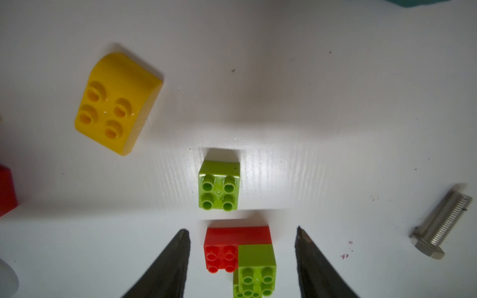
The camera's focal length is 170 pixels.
**Question:** would the small lime-green square plastic brick near x=219, y=174 be more than 5 centimeters across
Reply YES or NO.
**Answer:** NO.

